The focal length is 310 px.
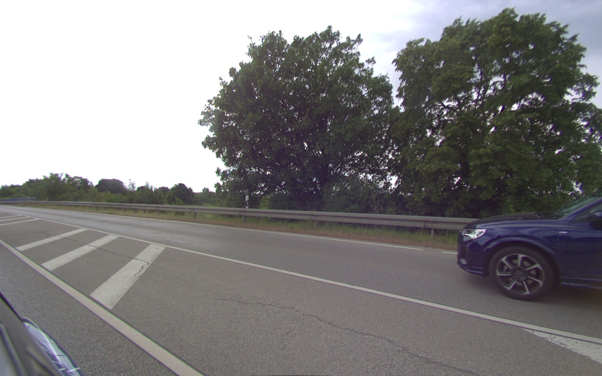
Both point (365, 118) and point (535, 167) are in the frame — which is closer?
point (535, 167)

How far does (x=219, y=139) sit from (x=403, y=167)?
913cm

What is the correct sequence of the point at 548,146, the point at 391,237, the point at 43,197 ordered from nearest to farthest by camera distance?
the point at 391,237, the point at 548,146, the point at 43,197

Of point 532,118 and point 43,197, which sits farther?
point 43,197

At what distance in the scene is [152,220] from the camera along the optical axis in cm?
1682

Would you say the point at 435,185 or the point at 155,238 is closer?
the point at 155,238

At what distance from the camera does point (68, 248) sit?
333 inches

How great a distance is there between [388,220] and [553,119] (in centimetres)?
764

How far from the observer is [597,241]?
3669 millimetres

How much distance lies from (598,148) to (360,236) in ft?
26.7

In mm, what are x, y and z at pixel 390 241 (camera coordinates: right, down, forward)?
(2606, 1460, 8642)

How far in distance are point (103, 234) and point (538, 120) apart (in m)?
16.9

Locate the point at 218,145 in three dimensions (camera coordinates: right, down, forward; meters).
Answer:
(-4.24, -2.20, 17.06)

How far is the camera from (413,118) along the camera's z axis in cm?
1338

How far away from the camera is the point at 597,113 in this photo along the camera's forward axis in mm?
11265

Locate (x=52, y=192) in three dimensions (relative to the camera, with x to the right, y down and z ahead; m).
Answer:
(-36.27, 0.81, 46.49)

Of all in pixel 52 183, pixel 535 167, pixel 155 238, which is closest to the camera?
pixel 155 238

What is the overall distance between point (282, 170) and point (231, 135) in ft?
10.5

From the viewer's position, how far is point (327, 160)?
582 inches

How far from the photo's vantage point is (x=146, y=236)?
416 inches

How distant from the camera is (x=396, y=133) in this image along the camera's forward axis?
13513 mm

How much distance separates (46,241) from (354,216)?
9.84 metres

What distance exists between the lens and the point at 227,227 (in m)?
12.9
